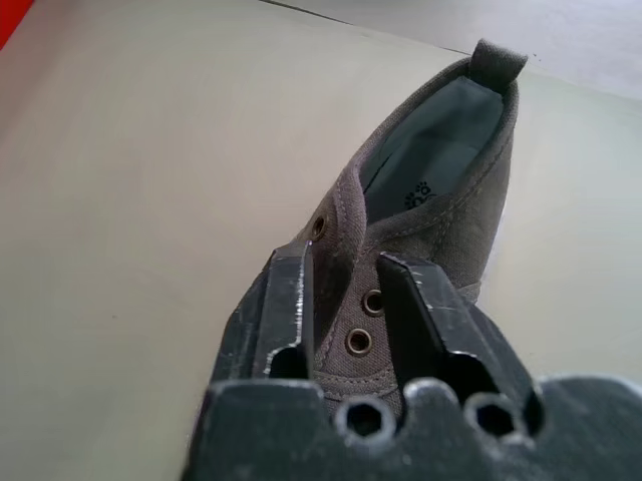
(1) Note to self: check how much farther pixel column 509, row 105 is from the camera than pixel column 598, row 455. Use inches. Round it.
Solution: 4 inches
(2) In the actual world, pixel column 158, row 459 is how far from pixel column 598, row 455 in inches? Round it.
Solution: 5 inches
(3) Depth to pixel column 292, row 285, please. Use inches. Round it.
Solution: 3 inches
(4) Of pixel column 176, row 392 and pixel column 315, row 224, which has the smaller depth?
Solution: Pixel column 315, row 224
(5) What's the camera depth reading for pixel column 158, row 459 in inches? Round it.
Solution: 5 inches
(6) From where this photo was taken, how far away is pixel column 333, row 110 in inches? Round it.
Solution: 7 inches
